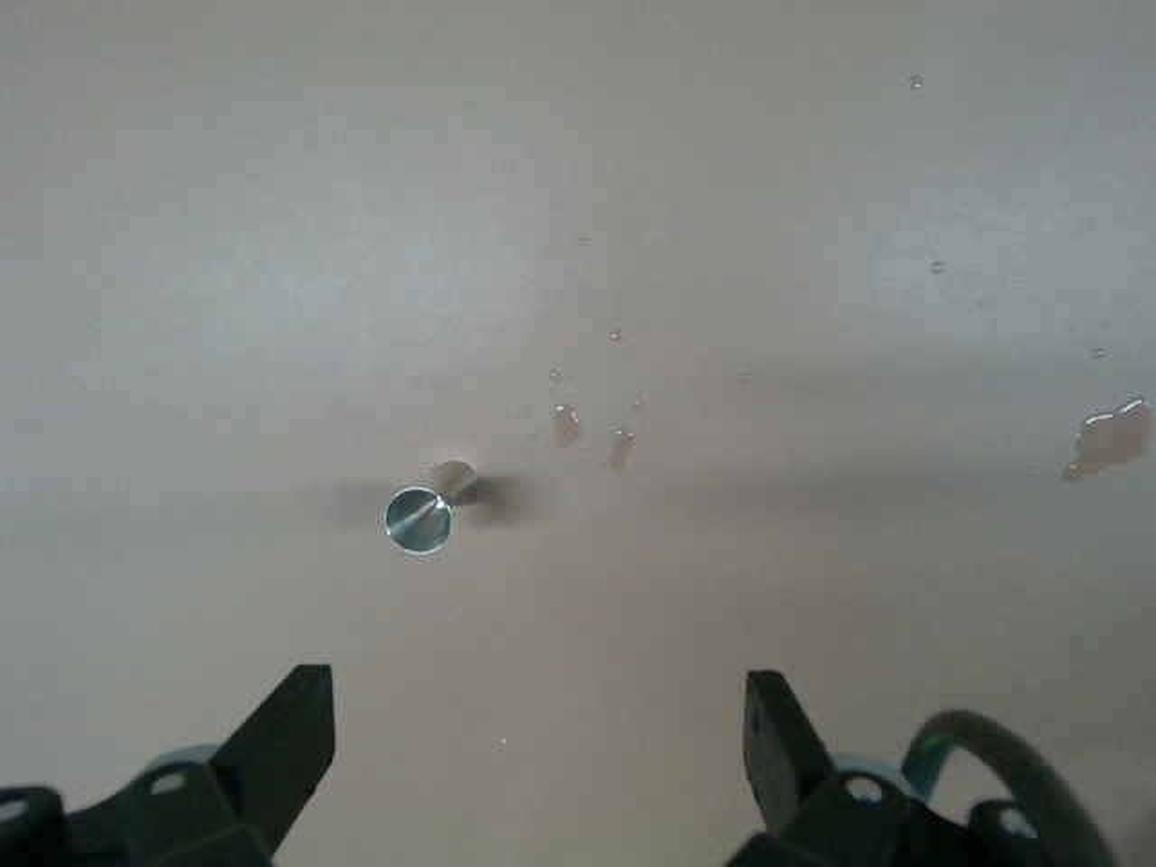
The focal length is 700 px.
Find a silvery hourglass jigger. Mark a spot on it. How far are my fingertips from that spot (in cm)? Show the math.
Where the fingertips would meet: at (539, 706), depth ≈ 16.4 cm
Silvery hourglass jigger: at (419, 513), depth ≈ 50.2 cm
Ahead = object depth − fingertip depth = 50.2 − 16.4 = 33.8 cm
Right of the fingertips ≈ -10.7 cm
Down from the fingertips ≈ -1.0 cm
Distance = √(ahead² + right² + down²) = √(33.8² + (-10.7)² + (-1.0)²) = 35.5 cm
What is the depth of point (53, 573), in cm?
63.1
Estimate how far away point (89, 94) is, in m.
0.560
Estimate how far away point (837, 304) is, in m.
0.567
